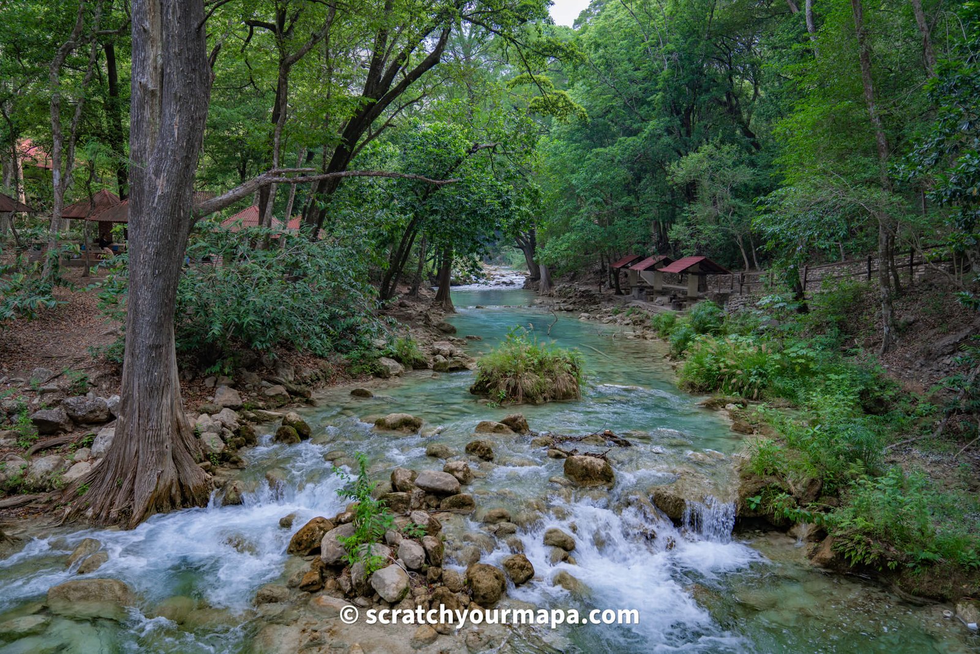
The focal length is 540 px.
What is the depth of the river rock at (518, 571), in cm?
502.3
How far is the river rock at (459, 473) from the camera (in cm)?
675.0
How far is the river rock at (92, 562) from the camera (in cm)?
497.3
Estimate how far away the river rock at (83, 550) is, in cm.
511.7
